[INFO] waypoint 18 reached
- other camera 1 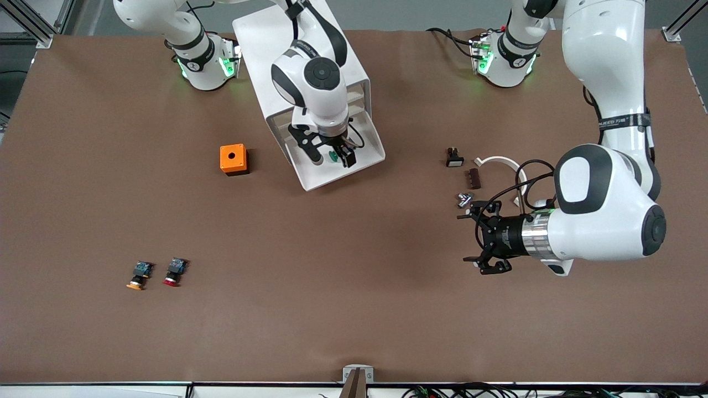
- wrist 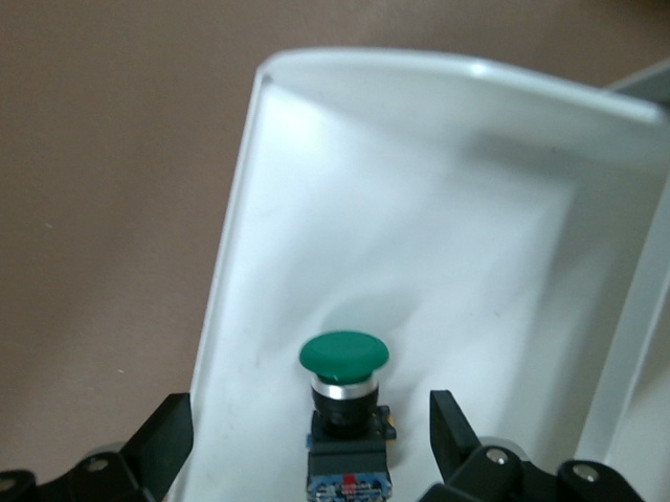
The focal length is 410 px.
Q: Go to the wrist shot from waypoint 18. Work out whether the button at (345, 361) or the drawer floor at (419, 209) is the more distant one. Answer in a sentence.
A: Comparing the button at (345, 361) with the drawer floor at (419, 209), the object at greater depth is the drawer floor.
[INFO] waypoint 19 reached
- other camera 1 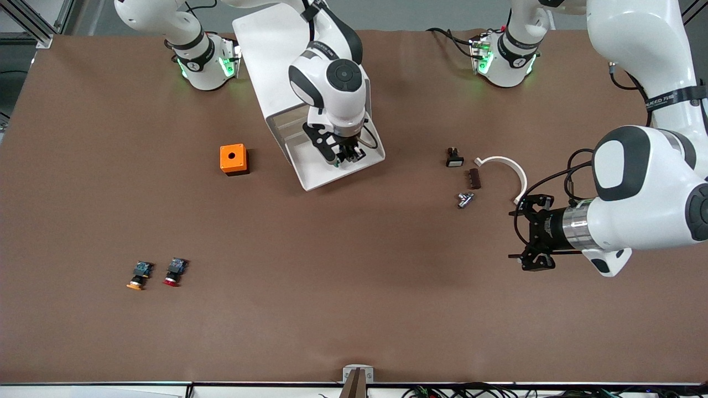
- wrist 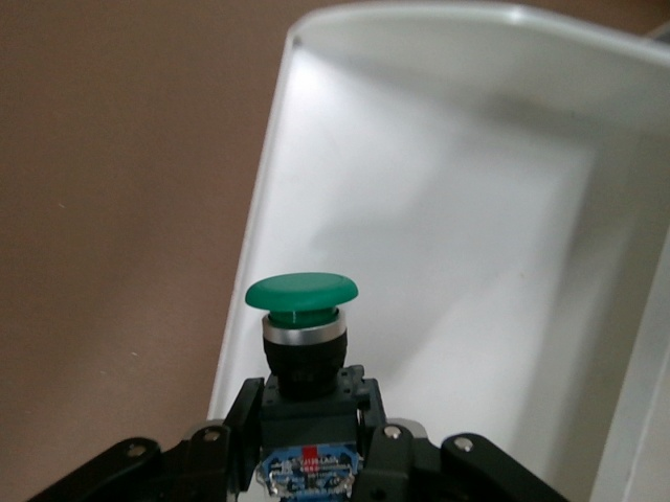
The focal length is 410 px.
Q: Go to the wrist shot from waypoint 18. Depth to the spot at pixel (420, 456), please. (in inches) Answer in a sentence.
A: Looking through the camera, the spot at pixel (420, 456) is about 8.9 inches away.
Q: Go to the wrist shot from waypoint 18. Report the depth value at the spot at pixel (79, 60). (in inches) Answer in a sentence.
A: Relative to the camera, the spot at pixel (79, 60) sits at a depth of 10.1 inches.
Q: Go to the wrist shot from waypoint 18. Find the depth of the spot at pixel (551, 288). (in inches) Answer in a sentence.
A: The distance from the camera to the spot at pixel (551, 288) is 8.2 inches.
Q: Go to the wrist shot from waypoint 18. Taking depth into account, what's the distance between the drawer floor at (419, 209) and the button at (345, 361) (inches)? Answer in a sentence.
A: As the crow flies, the drawer floor at (419, 209) to the button at (345, 361) is 3.4 inches.
